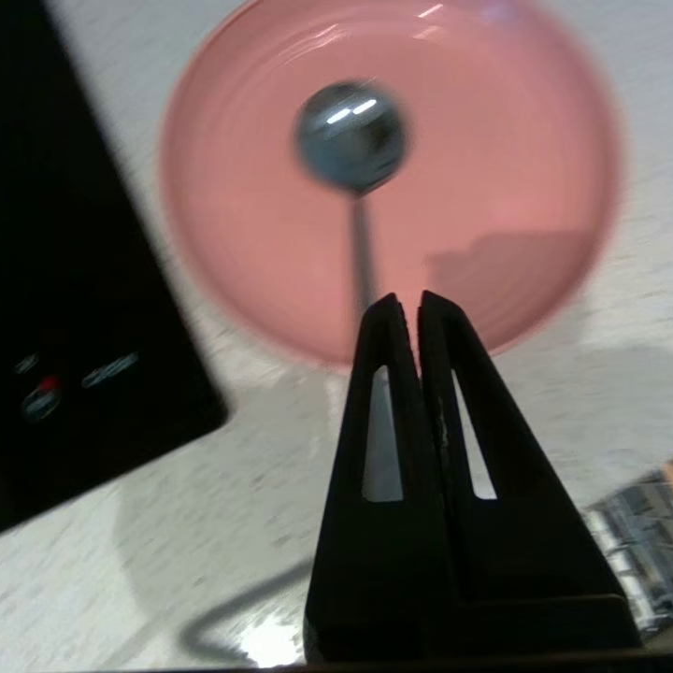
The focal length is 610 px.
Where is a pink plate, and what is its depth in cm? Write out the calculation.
Pixel: (491, 213)
Edges: (161, 183), (617, 183)
Size in pixels = 617 - 161 = 456 px
Actual size: about 19.6 cm
Depth = focal length * actual size / size in pixels = 610 * 19.6 / 456 = 26.2 cm
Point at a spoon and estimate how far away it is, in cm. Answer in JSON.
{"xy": [350, 122], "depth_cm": 28.4}
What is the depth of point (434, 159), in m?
0.282
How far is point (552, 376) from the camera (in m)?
0.263
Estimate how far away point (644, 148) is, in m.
0.289
